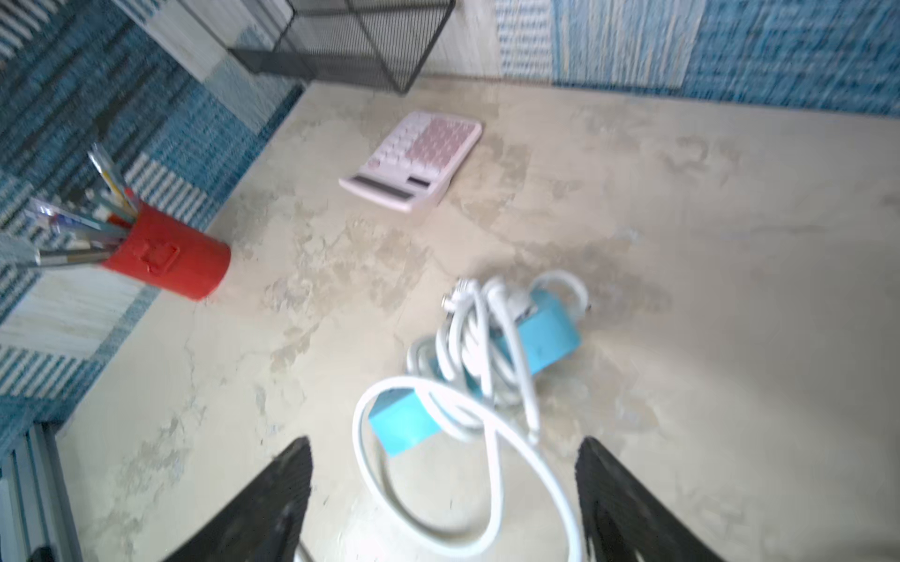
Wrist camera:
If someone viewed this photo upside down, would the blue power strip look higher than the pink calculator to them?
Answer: yes
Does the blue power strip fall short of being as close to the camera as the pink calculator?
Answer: no
